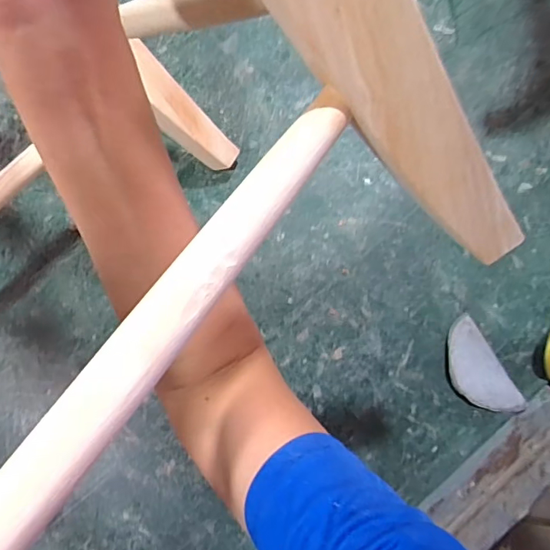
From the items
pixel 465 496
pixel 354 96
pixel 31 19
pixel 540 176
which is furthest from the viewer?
pixel 540 176

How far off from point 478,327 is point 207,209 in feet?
1.167

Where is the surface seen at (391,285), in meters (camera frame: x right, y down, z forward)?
(0.139, 0.012, 0.559)

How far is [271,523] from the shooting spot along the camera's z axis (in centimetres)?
22.1

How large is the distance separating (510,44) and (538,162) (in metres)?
0.159

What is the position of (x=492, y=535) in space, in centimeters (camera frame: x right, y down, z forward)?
(24.2, 29.0, 51.8)

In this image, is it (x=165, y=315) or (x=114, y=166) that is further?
(x=114, y=166)

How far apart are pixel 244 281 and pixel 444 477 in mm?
319

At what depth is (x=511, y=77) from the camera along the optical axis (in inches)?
23.32

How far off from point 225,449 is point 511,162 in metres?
0.506

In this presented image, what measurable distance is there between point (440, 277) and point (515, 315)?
0.096 metres

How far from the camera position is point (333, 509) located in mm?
211

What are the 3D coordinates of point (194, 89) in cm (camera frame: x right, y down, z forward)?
(-10.6, -24.2, 61.0)

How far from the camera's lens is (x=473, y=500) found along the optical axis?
52.2 cm

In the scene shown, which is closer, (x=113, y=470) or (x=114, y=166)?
(x=114, y=166)

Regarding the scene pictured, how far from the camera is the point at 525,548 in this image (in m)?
1.147

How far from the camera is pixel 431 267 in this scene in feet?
1.842

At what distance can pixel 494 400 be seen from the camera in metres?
0.528

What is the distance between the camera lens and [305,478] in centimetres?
22.5

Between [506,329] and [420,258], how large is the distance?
12.8 cm

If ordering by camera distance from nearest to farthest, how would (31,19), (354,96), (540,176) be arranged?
(31,19) < (354,96) < (540,176)

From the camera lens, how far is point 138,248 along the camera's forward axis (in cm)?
24.2

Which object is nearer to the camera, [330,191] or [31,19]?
[31,19]
